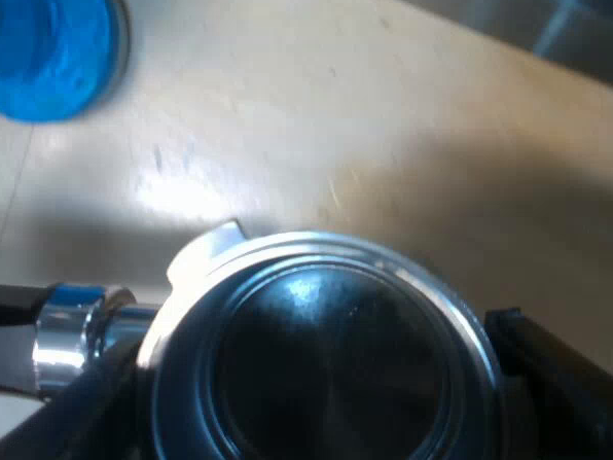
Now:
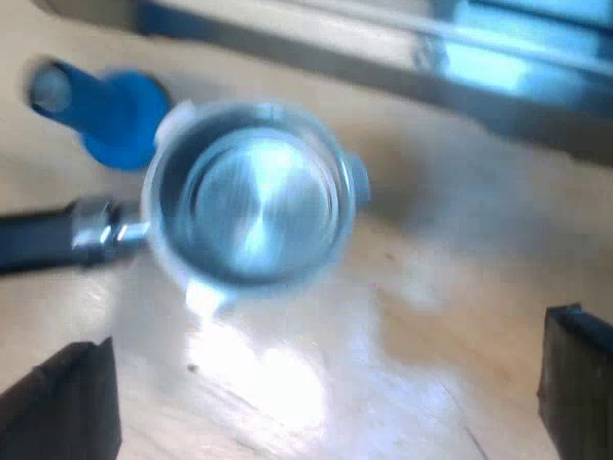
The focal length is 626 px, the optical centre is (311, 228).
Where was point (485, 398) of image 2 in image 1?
out of view
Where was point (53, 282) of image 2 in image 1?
out of view
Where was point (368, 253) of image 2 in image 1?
hidden
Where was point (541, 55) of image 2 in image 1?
out of view
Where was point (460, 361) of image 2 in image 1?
out of view
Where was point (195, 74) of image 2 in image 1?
out of view
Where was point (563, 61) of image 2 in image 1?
out of view
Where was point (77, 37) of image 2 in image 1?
out of view
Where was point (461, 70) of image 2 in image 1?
out of view
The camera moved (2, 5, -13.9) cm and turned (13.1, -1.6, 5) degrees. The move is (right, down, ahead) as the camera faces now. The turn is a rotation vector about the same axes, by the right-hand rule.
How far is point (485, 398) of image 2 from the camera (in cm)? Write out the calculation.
Match in image 1: out of view, so can't triangulate
Depth ~ 28.6 cm
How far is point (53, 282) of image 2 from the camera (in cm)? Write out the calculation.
Match in image 1: out of view, so can't triangulate
Depth ~ 34.3 cm
